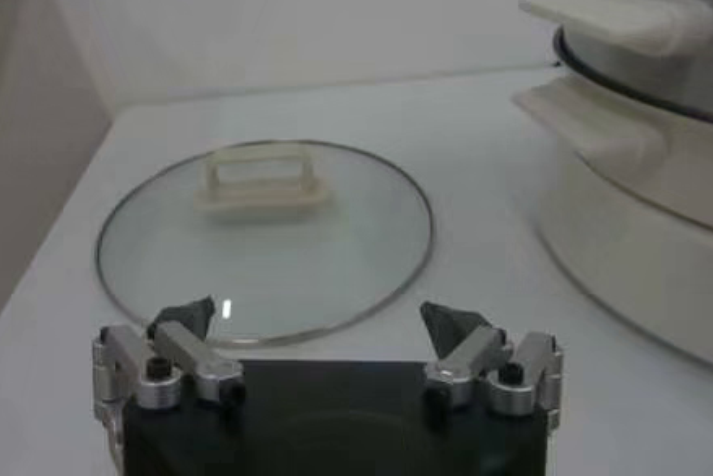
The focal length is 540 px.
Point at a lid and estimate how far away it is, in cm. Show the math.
Location: (285, 228)
Endpoints: (96, 251), (433, 235)
Size in pixels = √((433 − 96)² + (251 − 235)²) = 337 px
Actual size ≈ 27.7 cm
Distance from the camera = focal length × actual size / size in pixels = 540 × 27.7 / 337 = 44.4 cm
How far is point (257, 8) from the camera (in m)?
0.659
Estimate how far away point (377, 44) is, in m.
0.689
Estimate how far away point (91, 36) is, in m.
0.666
